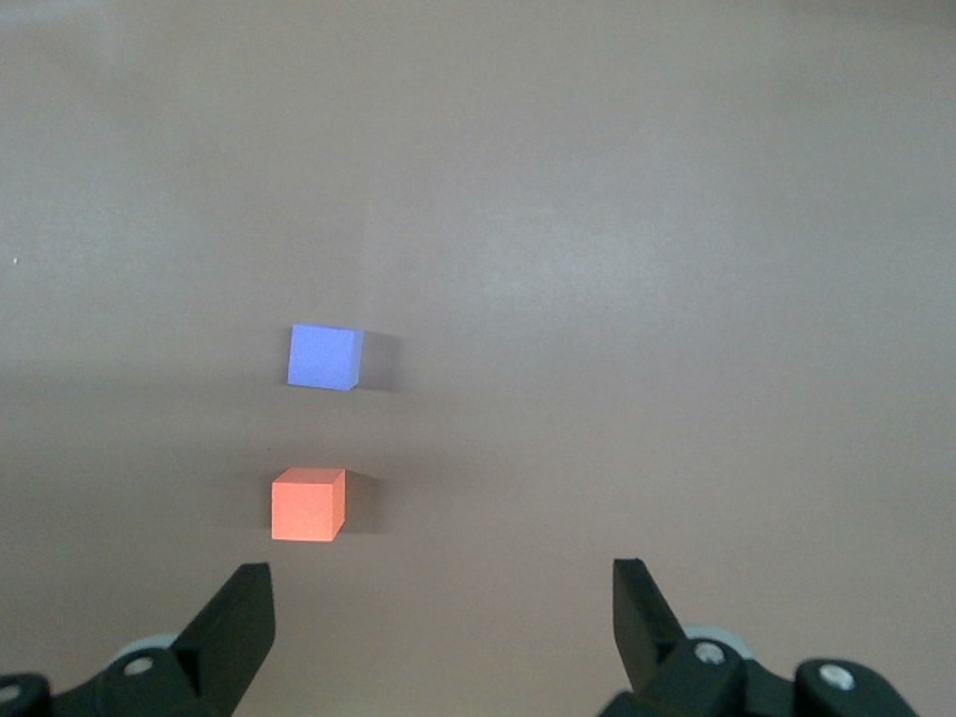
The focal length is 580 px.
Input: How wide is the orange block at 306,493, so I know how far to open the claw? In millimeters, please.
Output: roughly 72 millimeters
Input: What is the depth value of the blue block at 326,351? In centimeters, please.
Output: 56.3 centimeters from the camera.
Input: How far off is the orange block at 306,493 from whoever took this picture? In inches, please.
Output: 23.0 inches or so.
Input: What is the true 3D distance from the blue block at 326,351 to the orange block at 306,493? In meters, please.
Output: It's about 0.148 meters.
